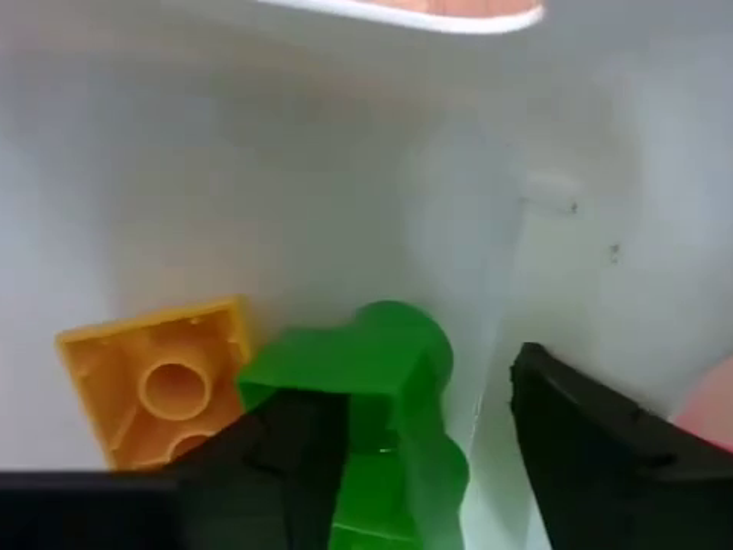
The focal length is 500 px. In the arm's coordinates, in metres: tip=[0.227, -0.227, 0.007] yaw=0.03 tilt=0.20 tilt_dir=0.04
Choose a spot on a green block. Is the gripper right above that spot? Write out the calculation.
Green block: pixel (373, 399)
Spot straight below the gripper: (430, 365)
Offset right in the image ≈ -0.016 m
Offset up in the image ≈ 0.006 m (as if seen from straight overhead; perspective puts the point's pixel below the landing spot)
Image right, in the arm's axes = (cos(yaw), sin(yaw)) = (cos(0.03), sin(0.03)) = (1.000, 0.030)
Image up, in the arm's axes = (-sin(yaw), cos(yaw)) = (-0.030, 1.000)
Move = offset right * image right + offset up * image up = -0.016 * (1.000, 0.030) + 0.006 * (-0.030, 1.000) = (-0.016, 0.006) m
Goal = tip + move = (0.227, -0.227) + (-0.016, 0.006) = (0.211, -0.221) m
Distance to move = sqrt((-0.016)^2 + 0.006^2) = 0.017 m
Lined up (within 0.02 m)? 0.017 < 0.02, so yes
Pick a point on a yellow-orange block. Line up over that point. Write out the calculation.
Yellow-orange block: pixel (161, 388)
Spot straight below the gripper: (430, 365)
Offset right in the image ≈ -0.055 m
Offset up in the image ≈ 0.003 m
Image right, in the arm's axes = (cos(yaw), sin(yaw)) = (cos(0.03), sin(0.03)) = (1.000, 0.030)
Image up, in the arm's axes = (-sin(yaw), cos(yaw)) = (-0.030, 1.000)
Move = offset right * image right + offset up * image up = -0.055 * (1.000, 0.030) + 0.003 * (-0.030, 1.000) = (-0.055, 0.001) m
Goal = tip + move = (0.227, -0.227) + (-0.055, 0.001) = (0.172, -0.226) m
Distance to move = sqrt((-0.055)^2 + 0.001^2) = 0.055 m
Lined up before the move (within 0.02 m)? 0.055 >= 0.02, so no
